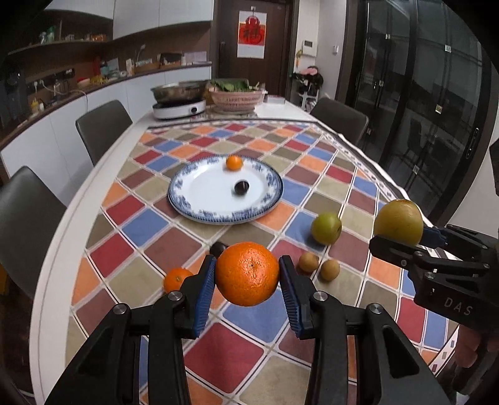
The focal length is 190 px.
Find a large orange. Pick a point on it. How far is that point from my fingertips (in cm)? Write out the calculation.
Where the fingertips would meet: pixel (247, 261), depth ≈ 13.1 cm
Large orange: pixel (246, 270), depth ≈ 9.8 cm
Ahead = object depth − fingertip depth = 9.8 − 13.1 = -3.3 cm
Right of the fingertips ≈ 0.0 cm
Down from the fingertips ≈ -0.4 cm
Straight-line distance = √(ahead² + right² + down²) = √((-3.3)² + 0.0² + (-0.4)²) = 3.3 cm
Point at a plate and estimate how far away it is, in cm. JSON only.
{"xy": [201, 193], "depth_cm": 34.9}
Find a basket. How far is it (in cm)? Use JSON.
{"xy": [226, 100], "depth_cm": 67.9}
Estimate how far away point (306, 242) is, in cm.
28.0
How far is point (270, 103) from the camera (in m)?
0.97
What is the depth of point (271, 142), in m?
0.54
